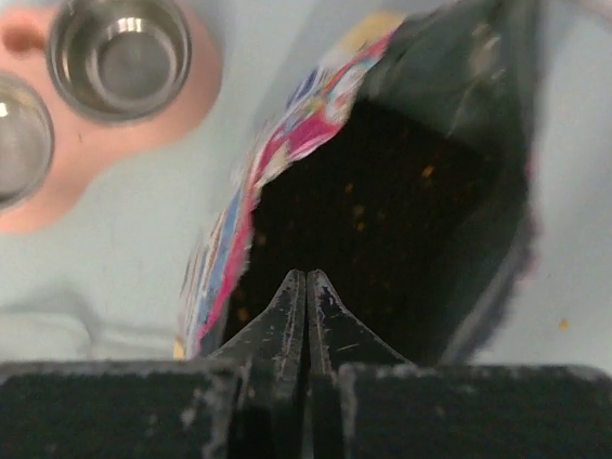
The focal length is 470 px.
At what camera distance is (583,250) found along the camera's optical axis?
472 millimetres

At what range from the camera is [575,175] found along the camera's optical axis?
0.471m

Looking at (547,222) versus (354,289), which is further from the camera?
(547,222)

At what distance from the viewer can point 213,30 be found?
0.472 metres

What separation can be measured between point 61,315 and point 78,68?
0.806 ft

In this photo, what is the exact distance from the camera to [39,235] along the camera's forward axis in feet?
1.556

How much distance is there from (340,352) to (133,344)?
1.452 feet

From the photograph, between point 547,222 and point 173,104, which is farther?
point 547,222

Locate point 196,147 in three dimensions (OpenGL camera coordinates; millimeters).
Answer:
(-111, 83, -473)

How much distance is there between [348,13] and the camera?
0.472m

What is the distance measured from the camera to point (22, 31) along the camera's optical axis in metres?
0.428

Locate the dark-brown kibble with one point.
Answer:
[375,194]

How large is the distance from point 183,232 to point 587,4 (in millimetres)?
477

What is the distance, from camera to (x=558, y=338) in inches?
18.60

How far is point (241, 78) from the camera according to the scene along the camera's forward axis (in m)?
0.472

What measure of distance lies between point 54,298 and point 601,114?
590mm

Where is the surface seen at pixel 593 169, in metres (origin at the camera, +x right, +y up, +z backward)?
(0.293, 0.062, -0.471)

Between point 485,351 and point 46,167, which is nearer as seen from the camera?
point 46,167
